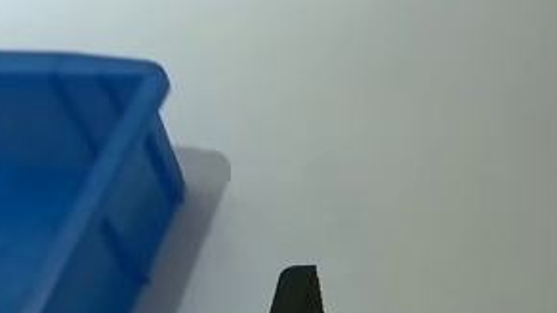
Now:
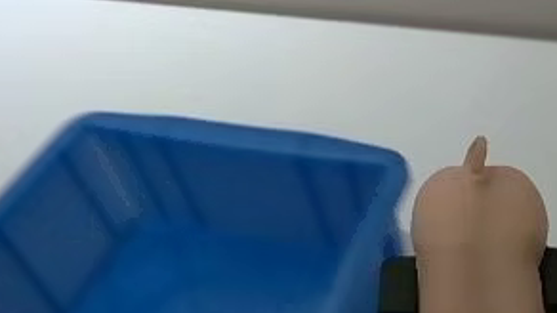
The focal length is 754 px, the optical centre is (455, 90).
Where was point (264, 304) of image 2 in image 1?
[33, 229]
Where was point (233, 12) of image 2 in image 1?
out of view
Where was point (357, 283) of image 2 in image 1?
[112, 184]
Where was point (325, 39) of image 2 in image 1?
out of view
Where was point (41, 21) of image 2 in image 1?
out of view
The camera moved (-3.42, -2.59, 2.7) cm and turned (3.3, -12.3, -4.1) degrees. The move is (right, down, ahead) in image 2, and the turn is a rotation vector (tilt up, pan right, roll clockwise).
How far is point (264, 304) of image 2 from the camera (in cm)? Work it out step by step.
Match in image 1: (33, 229)
Lens distortion: small
Corrected for the turn = (33, 229) rotated by (-3.3, 12.3, 4.1) degrees = (213, 237)
Disparity in y = 237 - 304 = -67 px
Pixels from centre = 237 - 90 = 147 px
Depth = (focal length · move down - pixels from centre · move ahead) / disparity = (754 · (-2.59) - 147 · 2.7) / (-67) = (-1952.86 - 396.9) / (-67) = -2349.76 / (-67) = 35.1 cm
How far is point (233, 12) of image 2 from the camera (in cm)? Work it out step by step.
Match in image 1: out of view, so can't triangulate
Depth ≈ 55.8 cm
